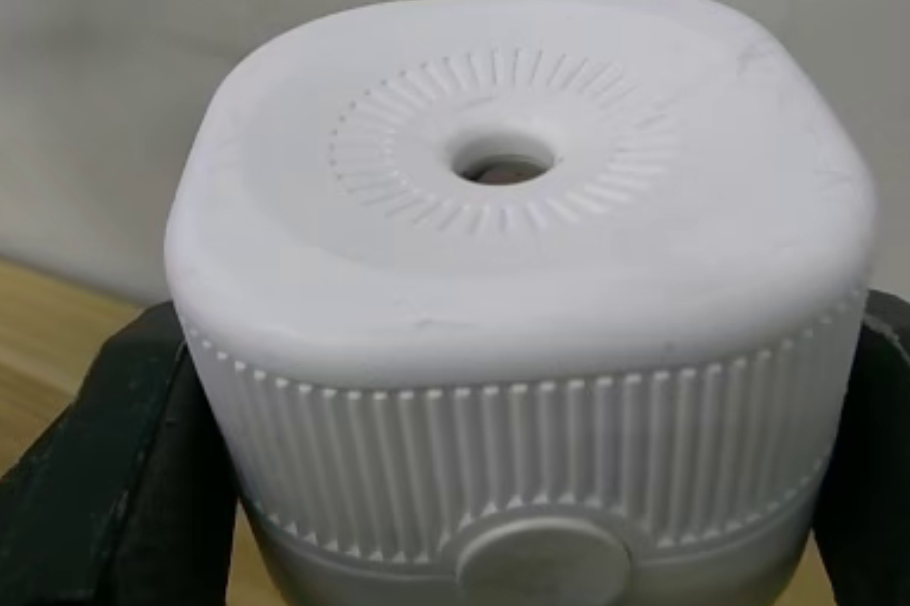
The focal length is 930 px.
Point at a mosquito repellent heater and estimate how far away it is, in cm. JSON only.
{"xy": [514, 352], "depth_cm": 6.0}
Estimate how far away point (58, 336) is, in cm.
44.7
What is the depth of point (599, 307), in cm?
6.1
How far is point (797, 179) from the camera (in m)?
0.07
